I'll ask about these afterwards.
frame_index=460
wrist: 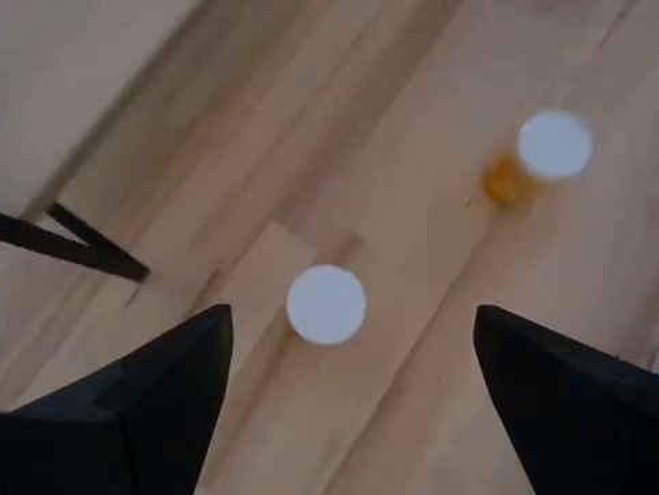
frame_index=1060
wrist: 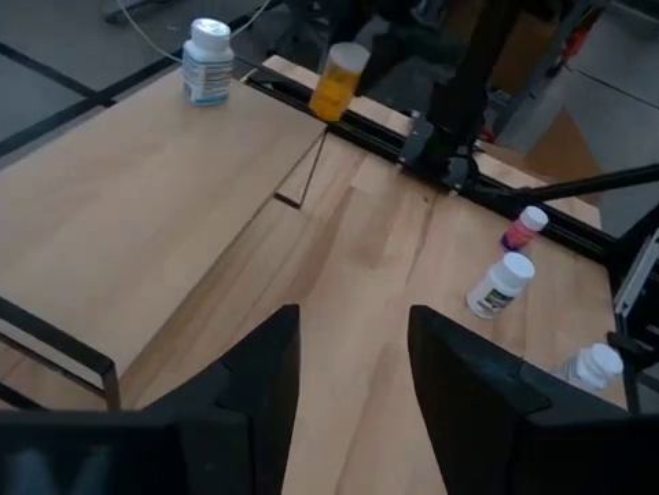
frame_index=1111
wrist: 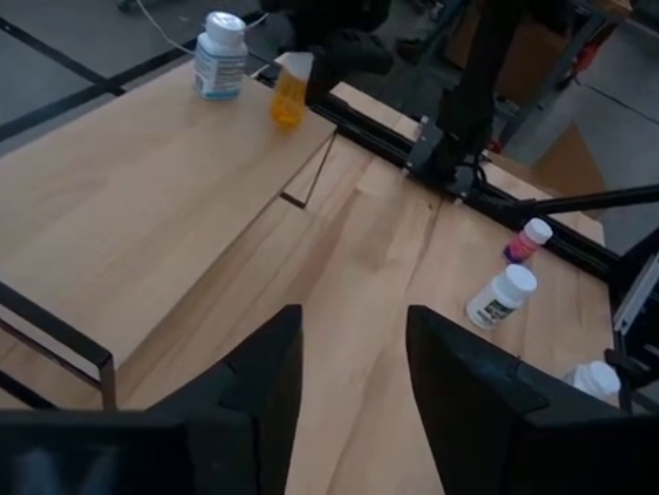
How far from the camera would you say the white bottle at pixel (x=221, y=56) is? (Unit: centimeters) 47 centimeters.
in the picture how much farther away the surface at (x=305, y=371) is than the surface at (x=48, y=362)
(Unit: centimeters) 9 centimeters.
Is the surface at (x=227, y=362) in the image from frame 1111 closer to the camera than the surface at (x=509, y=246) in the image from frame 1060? Yes.
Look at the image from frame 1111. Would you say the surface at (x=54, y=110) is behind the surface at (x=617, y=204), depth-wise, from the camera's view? Yes.
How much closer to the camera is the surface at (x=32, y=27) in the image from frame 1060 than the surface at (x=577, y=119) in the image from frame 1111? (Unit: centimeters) 127 centimeters.
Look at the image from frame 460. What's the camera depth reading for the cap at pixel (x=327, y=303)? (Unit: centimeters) 25 centimeters.
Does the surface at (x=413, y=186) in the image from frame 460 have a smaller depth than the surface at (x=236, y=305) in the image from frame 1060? Yes.
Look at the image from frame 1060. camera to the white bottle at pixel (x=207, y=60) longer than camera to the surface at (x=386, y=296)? No.
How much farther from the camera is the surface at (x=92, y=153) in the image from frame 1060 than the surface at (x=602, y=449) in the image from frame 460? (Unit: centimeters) 34 centimeters.
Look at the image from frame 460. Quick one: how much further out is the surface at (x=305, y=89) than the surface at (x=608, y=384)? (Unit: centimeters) 28 centimeters.
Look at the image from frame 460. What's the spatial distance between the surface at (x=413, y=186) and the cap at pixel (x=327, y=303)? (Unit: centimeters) 13 centimeters.
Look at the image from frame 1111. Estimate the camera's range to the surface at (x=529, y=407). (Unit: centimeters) 6 centimeters.
